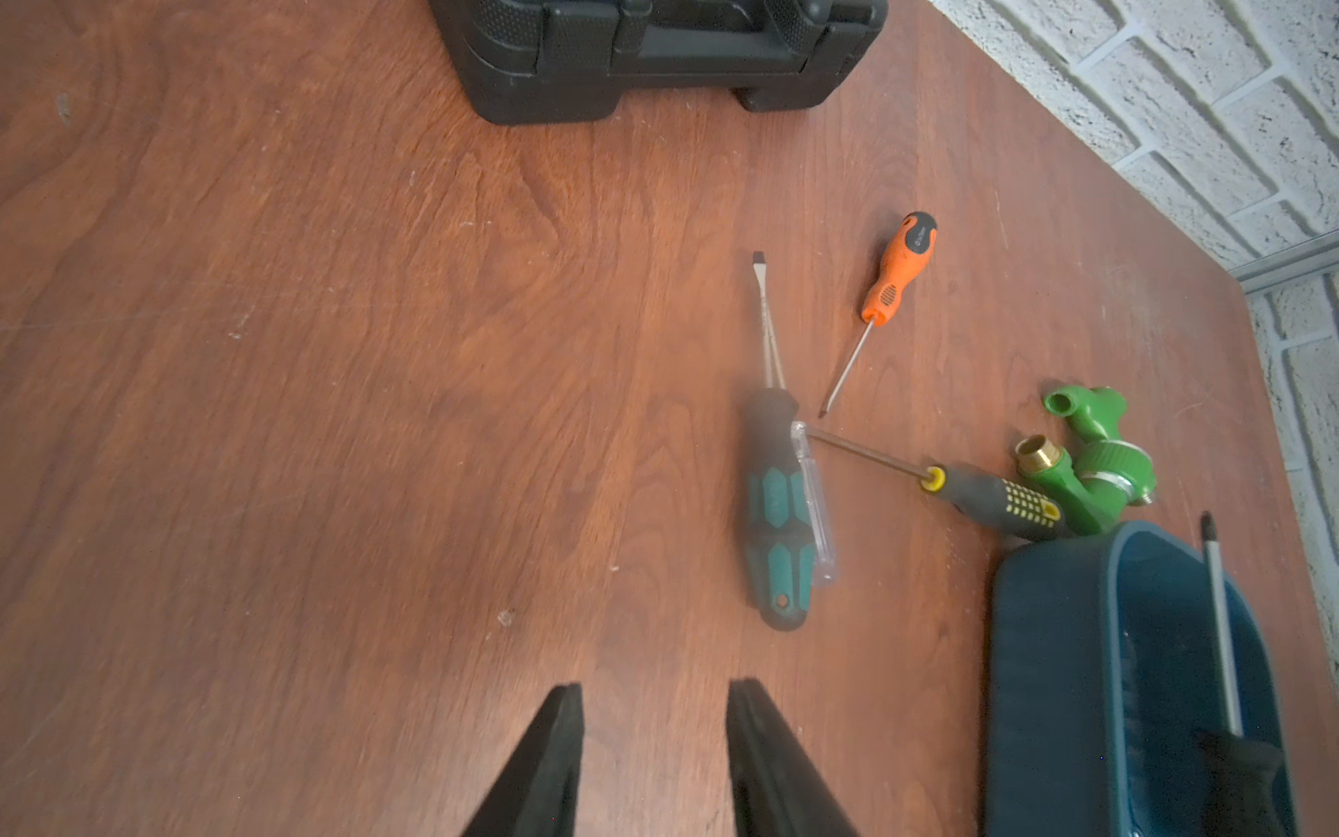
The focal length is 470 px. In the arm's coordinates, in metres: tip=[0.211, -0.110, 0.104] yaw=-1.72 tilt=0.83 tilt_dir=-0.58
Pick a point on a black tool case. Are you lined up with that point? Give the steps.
Black tool case: at (546, 59)
Where the gripper would land, going straight down: (553, 630)
Gap right in the picture ≈ -0.025 m
Gap up in the picture ≈ 0.206 m
Picture right, in the arm's axes = (cos(yaw), sin(yaw)) = (cos(-1.72), sin(-1.72)) = (-0.149, -0.989)
Picture up, in the arm's axes = (-sin(yaw), cos(yaw)) = (0.989, -0.149)
Move = gap right * picture right + gap up * picture up = -0.025 * (-0.149, -0.989) + 0.206 * (0.989, -0.149) = (0.207, -0.006) m
New position = tip + move = (0.211, -0.110) + (0.207, -0.006) = (0.418, -0.116) m
Distance to move = sqrt(0.207^2 + (-0.006)^2) = 0.207 m
Lined up (within 0.02 m)? 0.207 >= 0.02, so no
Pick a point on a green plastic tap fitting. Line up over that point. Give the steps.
Green plastic tap fitting: at (1109, 480)
Where the gripper would land, going straight down: (553, 630)
Gap right in the picture ≈ 0.373 m
Gap up in the picture ≈ 0.075 m
Picture right, in the arm's axes = (cos(yaw), sin(yaw)) = (cos(-1.72), sin(-1.72)) = (-0.149, -0.989)
Picture up, in the arm's axes = (-sin(yaw), cos(yaw)) = (0.989, -0.149)
Move = gap right * picture right + gap up * picture up = 0.373 * (-0.149, -0.989) + 0.075 * (0.989, -0.149) = (0.019, -0.380) m
New position = tip + move = (0.211, -0.110) + (0.019, -0.380) = (0.230, -0.490) m
Distance to move = sqrt(0.019^2 + (-0.380)^2) = 0.380 m
Lined up before moving (within 0.02 m)? 0.380 >= 0.02, so no
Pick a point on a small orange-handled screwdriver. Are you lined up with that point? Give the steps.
Small orange-handled screwdriver: at (909, 251)
Where the gripper would land, going straight down: (553, 630)
Gap right in the picture ≈ 0.201 m
Gap up in the picture ≈ 0.197 m
Picture right, in the arm's axes = (cos(yaw), sin(yaw)) = (cos(-1.72), sin(-1.72)) = (-0.149, -0.989)
Picture up, in the arm's axes = (-sin(yaw), cos(yaw)) = (0.989, -0.149)
Move = gap right * picture right + gap up * picture up = 0.201 * (-0.149, -0.989) + 0.197 * (0.989, -0.149) = (0.165, -0.228) m
New position = tip + move = (0.211, -0.110) + (0.165, -0.228) = (0.376, -0.338) m
Distance to move = sqrt(0.165^2 + (-0.228)^2) = 0.281 m
Lined up (within 0.02 m)? 0.281 >= 0.02, so no
